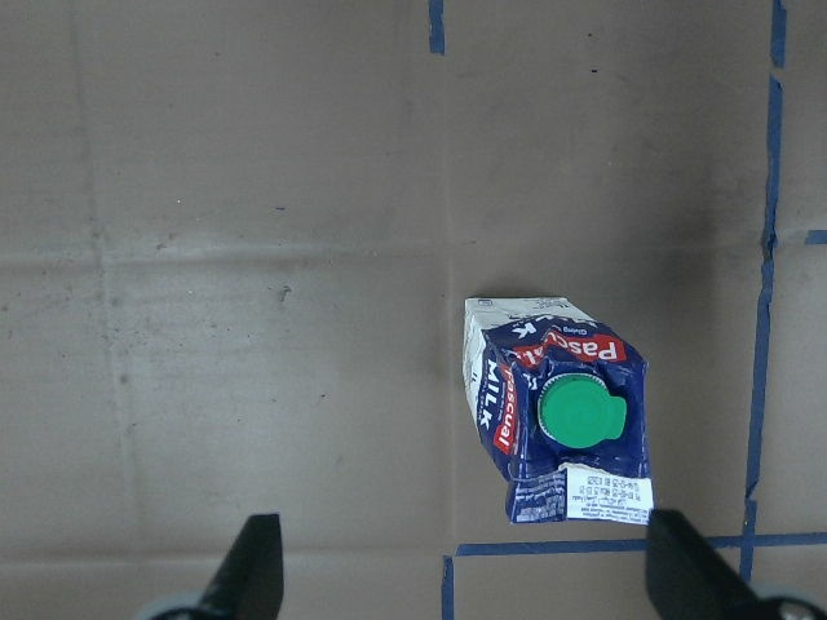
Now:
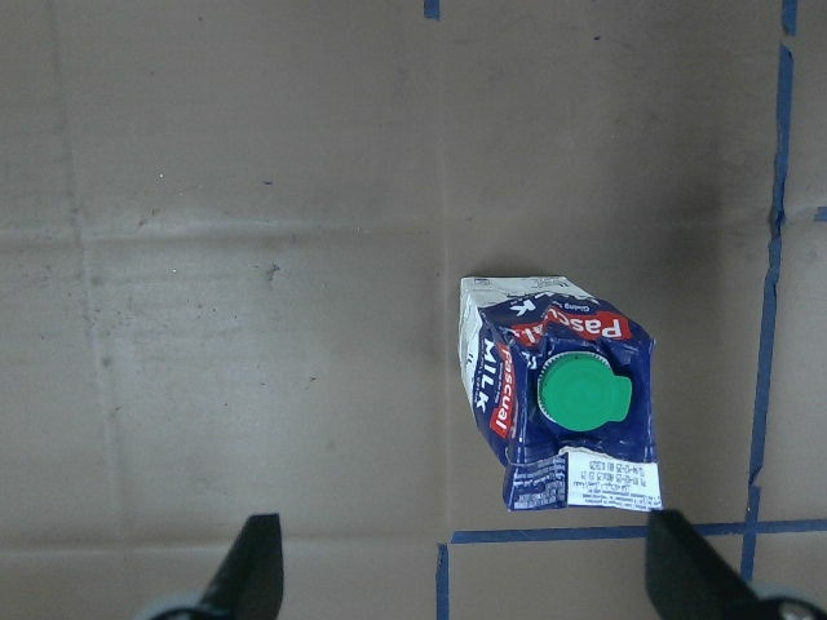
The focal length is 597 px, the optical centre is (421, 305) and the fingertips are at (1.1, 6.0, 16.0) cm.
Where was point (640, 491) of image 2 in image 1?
[635, 505]
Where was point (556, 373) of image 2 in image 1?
[555, 394]
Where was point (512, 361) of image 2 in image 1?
[514, 381]
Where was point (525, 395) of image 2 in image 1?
[526, 414]
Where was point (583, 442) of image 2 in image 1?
[581, 458]
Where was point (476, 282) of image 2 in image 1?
[479, 303]
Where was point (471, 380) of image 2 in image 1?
[475, 398]
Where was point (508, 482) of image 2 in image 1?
[510, 496]
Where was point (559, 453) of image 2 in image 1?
[558, 469]
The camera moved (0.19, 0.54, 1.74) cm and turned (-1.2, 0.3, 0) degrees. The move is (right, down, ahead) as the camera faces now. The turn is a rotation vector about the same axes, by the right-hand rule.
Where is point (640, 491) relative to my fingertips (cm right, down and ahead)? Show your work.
Match in image 1: (635, 505)
Lens distortion: small
Without the rotation = (635, 505) rotated by (1.2, -0.3, 0) degrees = (630, 491)
Disparity in x = 630 - 640 = -10 px
Pixels from centre = 630 - 421 = 209 px
Depth = (focal length × move right - pixels from centre × move ahead) / disparity = (597 × 0.19 - 209 × 1.74) / (-10) = (113.43 - 363.66) / (-10) = -250.23 / (-10) = 25.0 cm
Right of the camera = (x - centre x) × depth / focal length = (640 - 421) × 25.0 / 597 = 9.2 cm
Down from the camera = (y - centre y) × depth / focal length = (491 - 305) × 25.0 / 597 = 7.8 cm
Offset = (right, down, depth) - fingertips = (9.2, 7.8, 25.0) - (1.1, 6.0, 16.0) = (8.1, 1.8, 9.0) cm
Between the fingers? no
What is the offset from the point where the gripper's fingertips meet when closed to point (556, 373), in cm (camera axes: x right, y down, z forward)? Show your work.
Match in image 1: (555, 394)
Lens distortion: small
Without the rotation = (555, 394) rotated by (1.2, -0.3, 0) degrees = (551, 381)
Disparity in y = 381 - 373 = 8 px, too small to triangulate
Estimated depth ≈ 24.3 cm
Right of the camera = (x - centre x) × depth / focal length = (556 - 421) × 24.3 / 597 = 5.5 cm
Down from the camera = (y - centre y) × depth / focal length = (373 - 305) × 24.3 / 597 = 2.8 cm
Offset = (right, down, depth) - fingertips = (5.5, 2.8, 24.3) - (1.1, 6.0, 16.0) = (4.4, -3.2, 8.3) cm
Between the fingers? no
